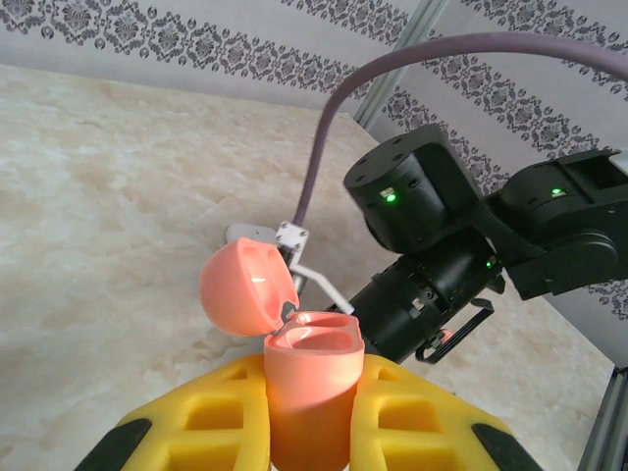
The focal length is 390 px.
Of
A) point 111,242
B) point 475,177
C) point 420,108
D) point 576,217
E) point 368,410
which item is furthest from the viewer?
point 420,108

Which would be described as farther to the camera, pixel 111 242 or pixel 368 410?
pixel 111 242

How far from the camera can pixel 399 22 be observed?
2.664 ft

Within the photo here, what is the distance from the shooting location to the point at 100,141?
0.432 meters

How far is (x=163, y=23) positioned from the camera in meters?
0.540

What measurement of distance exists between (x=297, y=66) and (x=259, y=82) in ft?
0.284

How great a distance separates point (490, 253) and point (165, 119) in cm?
45.2

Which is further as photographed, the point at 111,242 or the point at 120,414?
the point at 111,242

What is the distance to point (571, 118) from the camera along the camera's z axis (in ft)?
2.201

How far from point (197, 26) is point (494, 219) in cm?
53.5

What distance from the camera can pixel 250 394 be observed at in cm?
7.1

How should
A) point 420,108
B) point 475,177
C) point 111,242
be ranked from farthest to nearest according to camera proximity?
1. point 420,108
2. point 475,177
3. point 111,242

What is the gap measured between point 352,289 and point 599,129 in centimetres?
54.3

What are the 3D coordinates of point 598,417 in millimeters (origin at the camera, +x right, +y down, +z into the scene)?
(372, 229, 489)

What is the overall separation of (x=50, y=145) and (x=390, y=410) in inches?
17.49

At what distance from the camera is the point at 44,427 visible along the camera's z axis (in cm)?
22.4

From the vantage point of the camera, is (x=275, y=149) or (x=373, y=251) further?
(x=275, y=149)

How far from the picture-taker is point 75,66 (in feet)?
1.679

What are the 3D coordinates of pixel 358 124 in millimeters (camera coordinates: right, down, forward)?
(126, -283, 953)

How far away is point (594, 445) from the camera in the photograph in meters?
0.443

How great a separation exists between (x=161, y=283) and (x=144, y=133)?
0.239 m

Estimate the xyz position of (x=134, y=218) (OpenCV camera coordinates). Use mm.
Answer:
(-168, -20, 374)

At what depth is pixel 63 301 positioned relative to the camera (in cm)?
28.2
